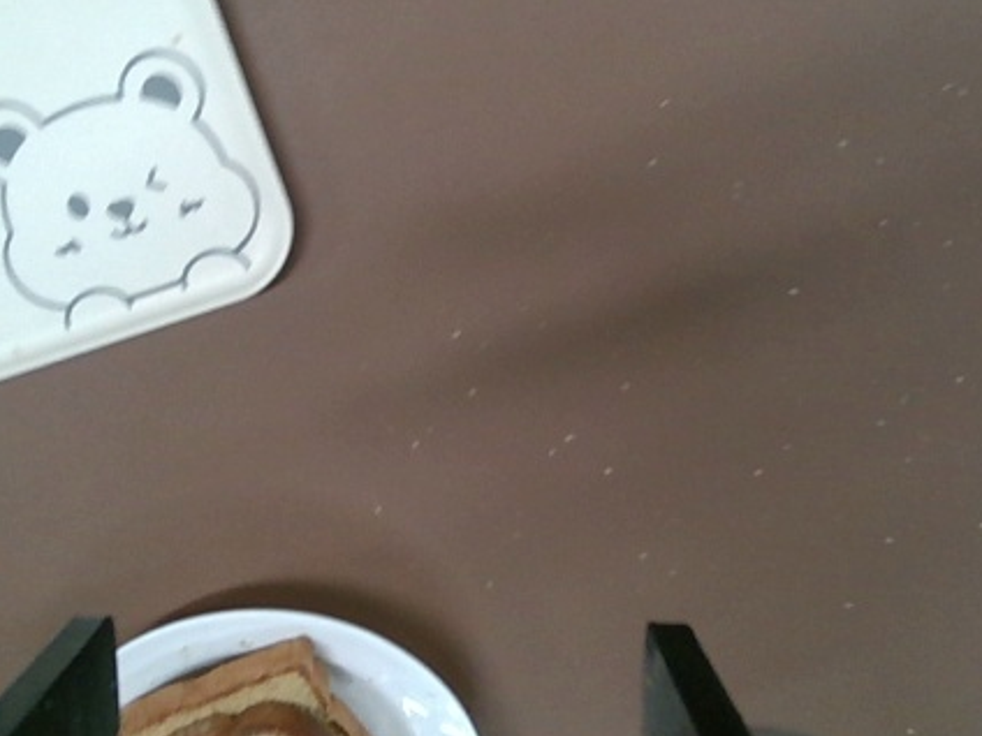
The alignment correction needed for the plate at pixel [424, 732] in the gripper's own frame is 0.1 inches right and 7.0 inches down.
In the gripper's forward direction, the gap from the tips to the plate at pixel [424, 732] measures 10.2 inches.
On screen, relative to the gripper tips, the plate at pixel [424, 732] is lower.
